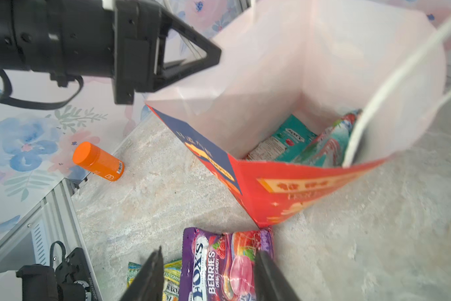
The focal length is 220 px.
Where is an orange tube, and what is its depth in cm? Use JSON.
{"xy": [92, 158], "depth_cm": 48.3}
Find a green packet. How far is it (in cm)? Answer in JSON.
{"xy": [293, 136], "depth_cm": 41.3}
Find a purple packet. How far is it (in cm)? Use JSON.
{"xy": [218, 300], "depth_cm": 31.9}
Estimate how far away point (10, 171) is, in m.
0.534
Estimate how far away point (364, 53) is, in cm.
21.6
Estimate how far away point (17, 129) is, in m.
0.497
